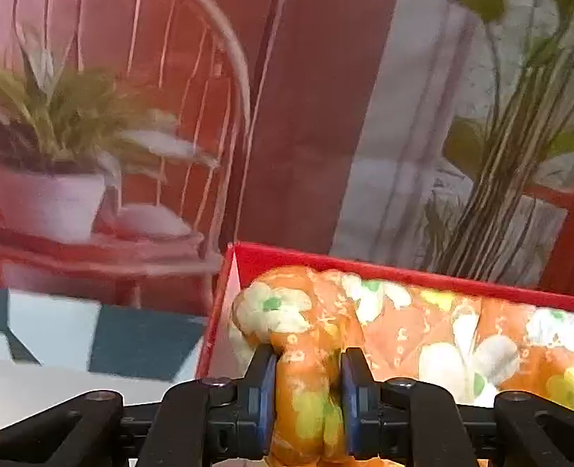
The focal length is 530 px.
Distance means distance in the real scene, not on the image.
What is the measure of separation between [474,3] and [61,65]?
405mm

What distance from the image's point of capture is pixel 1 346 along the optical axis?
0.40m

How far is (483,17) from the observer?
1.492 ft

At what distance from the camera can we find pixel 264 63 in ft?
1.56

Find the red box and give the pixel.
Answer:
(223, 314)

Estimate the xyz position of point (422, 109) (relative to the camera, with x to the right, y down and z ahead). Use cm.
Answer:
(13.7, -12.5, 51.0)

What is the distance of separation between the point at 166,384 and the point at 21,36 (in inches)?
13.94

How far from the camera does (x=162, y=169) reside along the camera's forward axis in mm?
534

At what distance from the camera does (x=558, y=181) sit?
1.822ft

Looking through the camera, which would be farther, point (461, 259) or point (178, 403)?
point (461, 259)

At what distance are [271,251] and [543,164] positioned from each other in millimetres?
364

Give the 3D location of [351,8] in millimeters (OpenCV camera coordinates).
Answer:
(58, -206, 450)

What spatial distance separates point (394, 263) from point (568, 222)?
228 millimetres

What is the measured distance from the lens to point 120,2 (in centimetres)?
43.4

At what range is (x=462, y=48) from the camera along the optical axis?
18.63 inches

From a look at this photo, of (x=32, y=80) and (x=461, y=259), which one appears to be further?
(x=461, y=259)

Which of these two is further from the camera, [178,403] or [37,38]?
[37,38]

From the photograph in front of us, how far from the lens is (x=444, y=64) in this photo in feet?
1.58
